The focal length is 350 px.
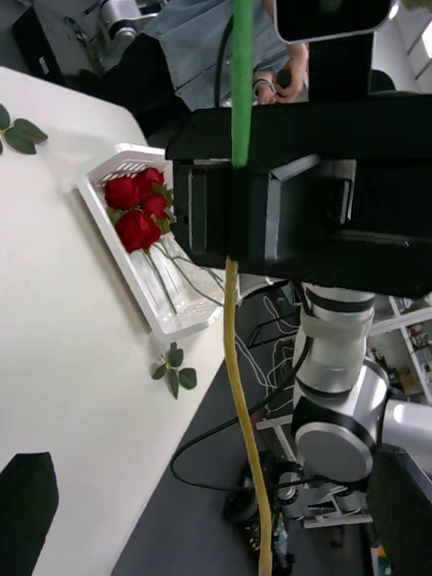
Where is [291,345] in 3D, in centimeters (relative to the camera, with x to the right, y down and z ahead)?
(86.6, 64.1, 397.0)

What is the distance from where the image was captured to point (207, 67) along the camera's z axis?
1.16 m

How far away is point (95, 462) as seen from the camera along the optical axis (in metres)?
0.48

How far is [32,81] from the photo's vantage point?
65.6cm

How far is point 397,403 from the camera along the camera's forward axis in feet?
1.27

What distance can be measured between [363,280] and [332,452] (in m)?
0.29

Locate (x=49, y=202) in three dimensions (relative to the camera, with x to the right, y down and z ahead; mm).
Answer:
(-272, -141, 578)

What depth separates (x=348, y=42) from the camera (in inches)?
5.60

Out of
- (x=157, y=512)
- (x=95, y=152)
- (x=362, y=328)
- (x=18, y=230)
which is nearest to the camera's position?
(x=362, y=328)

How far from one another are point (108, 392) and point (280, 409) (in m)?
2.86

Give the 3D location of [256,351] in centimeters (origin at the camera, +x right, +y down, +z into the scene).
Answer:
(38.4, 57.9, 323.6)

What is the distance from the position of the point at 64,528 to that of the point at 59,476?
0.06 meters

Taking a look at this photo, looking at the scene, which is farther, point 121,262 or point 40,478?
point 121,262

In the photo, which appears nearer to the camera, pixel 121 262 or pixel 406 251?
pixel 406 251

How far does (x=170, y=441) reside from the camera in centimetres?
63.7

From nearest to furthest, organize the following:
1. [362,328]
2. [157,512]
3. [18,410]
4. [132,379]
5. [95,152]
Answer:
[362,328], [18,410], [132,379], [95,152], [157,512]

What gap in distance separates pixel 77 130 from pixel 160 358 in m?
0.50

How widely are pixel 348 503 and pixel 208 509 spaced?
0.97 m

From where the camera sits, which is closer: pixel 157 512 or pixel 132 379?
pixel 132 379

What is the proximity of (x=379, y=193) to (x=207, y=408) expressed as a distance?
2.23m

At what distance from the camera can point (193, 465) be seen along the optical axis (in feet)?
6.10

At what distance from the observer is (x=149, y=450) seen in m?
0.58

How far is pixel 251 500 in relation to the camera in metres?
1.95
